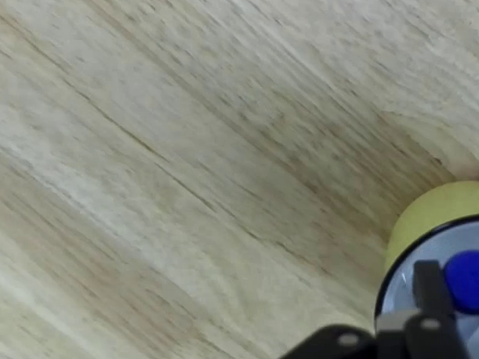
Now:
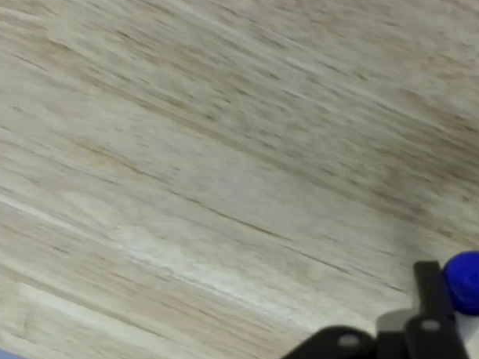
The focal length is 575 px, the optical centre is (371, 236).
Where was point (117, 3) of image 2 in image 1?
out of view
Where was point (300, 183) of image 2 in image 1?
[194, 105]
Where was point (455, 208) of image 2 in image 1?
[326, 164]
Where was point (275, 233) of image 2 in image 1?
[154, 149]
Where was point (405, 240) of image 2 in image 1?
[274, 185]
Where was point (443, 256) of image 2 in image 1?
[303, 210]
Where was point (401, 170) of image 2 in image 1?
[288, 116]
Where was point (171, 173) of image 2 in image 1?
[71, 62]
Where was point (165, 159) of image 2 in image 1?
[71, 46]
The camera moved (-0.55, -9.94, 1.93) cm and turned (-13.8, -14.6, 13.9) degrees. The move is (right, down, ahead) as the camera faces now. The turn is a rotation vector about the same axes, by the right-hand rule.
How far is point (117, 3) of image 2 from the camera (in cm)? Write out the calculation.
Same point in image 1: out of view, so can't triangulate
Estimated depth ≈ 23.6 cm
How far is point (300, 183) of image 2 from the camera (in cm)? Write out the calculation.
Same point in image 1: (194, 105)
Lens distortion: small
Corrected for the turn = (194, 105) rotated by (13.8, 14.6, -13.9) degrees = (294, -8)
Parallax in y = -8 - 183 = -191 px
Pixels from centre = -8 - 236 = -244 px
Depth = (focal length · move down - pixels from centre · move ahead) / parallax = (575 · (-9.94) - (-244) · 1.93) / (-191) = (-5715.5 - (-470.92)) / (-191) = -5244.58 / (-191) = 27.5 cm
